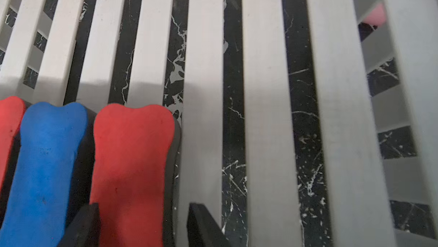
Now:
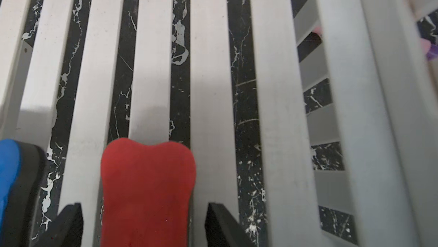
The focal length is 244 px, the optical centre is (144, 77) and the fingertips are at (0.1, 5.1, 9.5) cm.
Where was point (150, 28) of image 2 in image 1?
[201, 7]
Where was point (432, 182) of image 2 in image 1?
out of view
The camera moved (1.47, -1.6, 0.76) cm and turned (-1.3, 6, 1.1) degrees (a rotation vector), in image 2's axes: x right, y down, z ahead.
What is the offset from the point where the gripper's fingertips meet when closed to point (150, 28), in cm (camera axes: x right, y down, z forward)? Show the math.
Match in image 1: (201, 7)
Lens distortion: small, but non-square pixels can throw off triangulation
Estimated depth ≈ 13.8 cm
Right of the camera ≈ 0.3 cm
Down from the camera ≈ -2.6 cm
Offset = (right, down, depth) - fingertips = (0.3, -2.6, 13.8) - (0.1, 5.1, 9.5) = (0.2, -7.7, 4.3) cm
Between the fingers? no
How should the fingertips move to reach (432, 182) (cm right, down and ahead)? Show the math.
Match in image 1: out of view, so can't triangulate
Estimated depth ≈ 8.7 cm
Right of the camera ≈ 10.3 cm
Down from the camera ≈ 3.5 cm
Offset = (right, down, depth) - fingertips = (10.3, 3.5, 8.7) - (0.1, 5.1, 9.5) = (10.2, -1.6, -0.8) cm
Between the fingers? no
